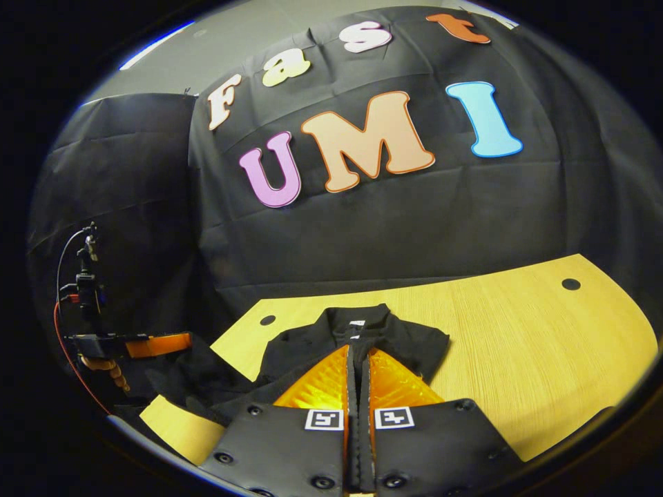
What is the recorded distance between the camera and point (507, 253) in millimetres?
550

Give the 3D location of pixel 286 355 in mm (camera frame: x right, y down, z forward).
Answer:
(-106, 264, 449)

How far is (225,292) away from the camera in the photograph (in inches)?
47.08

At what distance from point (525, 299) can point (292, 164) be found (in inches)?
33.96

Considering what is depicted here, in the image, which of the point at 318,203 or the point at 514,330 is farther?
the point at 318,203

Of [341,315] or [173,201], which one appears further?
[173,201]

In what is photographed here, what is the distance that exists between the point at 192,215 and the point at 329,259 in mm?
836

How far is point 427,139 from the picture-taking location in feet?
1.848

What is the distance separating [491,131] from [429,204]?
34.3 cm

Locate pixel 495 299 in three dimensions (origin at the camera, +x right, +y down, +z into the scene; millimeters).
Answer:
(370, 121, 407)

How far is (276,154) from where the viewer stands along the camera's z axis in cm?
80.8

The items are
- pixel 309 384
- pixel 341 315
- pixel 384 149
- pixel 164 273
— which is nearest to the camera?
pixel 309 384

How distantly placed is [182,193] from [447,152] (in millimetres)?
1207

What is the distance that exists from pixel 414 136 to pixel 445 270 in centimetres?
49.1

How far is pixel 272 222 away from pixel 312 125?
0.461 m

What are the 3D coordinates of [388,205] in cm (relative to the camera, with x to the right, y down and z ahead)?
(17.7, -15.8, 69.4)

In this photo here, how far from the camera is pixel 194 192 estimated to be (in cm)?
106.3

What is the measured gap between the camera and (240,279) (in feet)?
3.702

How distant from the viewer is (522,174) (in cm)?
45.6

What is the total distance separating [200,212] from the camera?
111.0 centimetres

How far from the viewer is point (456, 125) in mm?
503

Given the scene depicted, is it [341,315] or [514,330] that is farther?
[341,315]

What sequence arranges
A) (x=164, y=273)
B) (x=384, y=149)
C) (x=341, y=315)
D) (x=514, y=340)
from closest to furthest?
(x=514, y=340)
(x=341, y=315)
(x=384, y=149)
(x=164, y=273)
